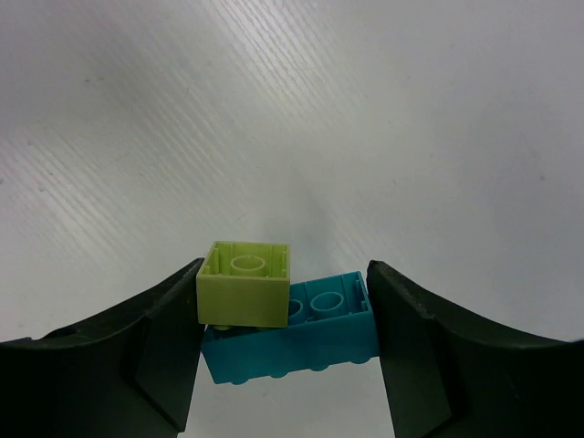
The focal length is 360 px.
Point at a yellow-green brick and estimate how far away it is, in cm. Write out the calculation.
Pixel: (242, 283)
Edges: (196, 285), (289, 285)
Size in pixels = 289 - 196 = 93 px
Physical size ≈ 3.2 cm
Depth = focal length · physical size / size in pixels = 360 · 3.2 / 93 = 12.4 cm
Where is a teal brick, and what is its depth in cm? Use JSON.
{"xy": [319, 342], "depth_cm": 12.8}
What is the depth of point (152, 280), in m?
0.195
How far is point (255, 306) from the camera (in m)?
0.125
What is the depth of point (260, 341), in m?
0.128
